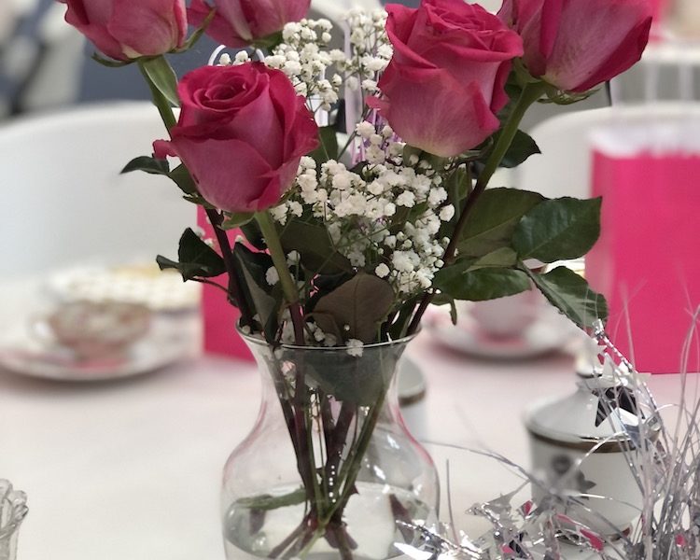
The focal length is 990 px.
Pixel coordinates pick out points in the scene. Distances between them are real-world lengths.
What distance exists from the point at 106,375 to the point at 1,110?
1796 mm

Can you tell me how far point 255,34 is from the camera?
1.78ft

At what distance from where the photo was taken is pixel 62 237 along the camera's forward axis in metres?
2.00

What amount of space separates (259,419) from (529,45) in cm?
26

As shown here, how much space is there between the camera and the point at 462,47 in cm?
41

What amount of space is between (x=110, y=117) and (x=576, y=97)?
151cm

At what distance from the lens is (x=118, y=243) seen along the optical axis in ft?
6.63

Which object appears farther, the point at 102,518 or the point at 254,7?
the point at 102,518

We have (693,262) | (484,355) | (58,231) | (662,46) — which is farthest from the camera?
(662,46)

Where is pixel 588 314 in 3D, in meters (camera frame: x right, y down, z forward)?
(0.11, 0.02, 0.47)

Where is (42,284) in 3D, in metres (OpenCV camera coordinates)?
(-0.41, 0.01, 1.30)

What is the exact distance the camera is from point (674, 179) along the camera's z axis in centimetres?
137

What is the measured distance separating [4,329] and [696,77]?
66.5 inches

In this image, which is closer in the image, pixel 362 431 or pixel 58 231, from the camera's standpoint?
pixel 362 431

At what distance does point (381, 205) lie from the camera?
0.45 metres

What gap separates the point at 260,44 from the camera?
548 mm

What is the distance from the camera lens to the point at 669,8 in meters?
2.65

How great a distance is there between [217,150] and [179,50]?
12cm

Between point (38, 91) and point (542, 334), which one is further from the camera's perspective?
point (38, 91)

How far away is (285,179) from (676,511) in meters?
0.24

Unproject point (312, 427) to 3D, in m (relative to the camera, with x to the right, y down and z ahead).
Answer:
(-0.02, 0.08, 0.53)

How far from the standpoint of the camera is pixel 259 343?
52cm

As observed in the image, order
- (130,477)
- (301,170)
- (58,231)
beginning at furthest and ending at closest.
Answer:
(58,231)
(130,477)
(301,170)
